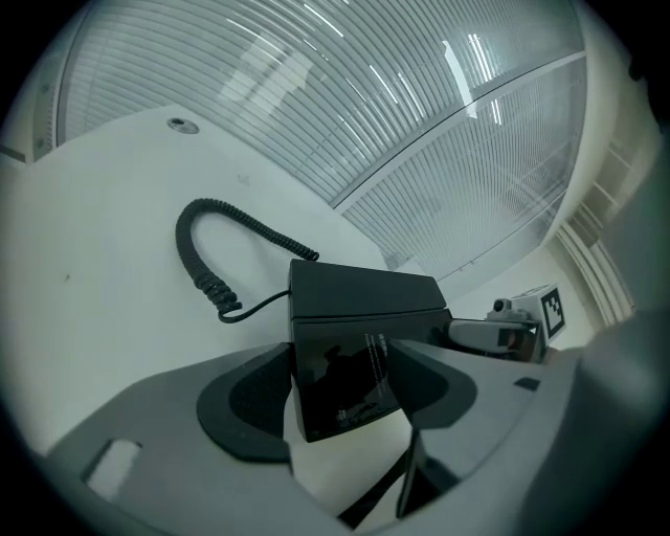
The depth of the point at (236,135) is twenty-eight centimetres.
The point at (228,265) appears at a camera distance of fifteen centimetres.
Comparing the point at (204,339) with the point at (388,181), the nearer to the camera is the point at (204,339).
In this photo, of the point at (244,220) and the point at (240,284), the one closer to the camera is the point at (240,284).
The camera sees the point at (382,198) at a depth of fifty-two centimetres.
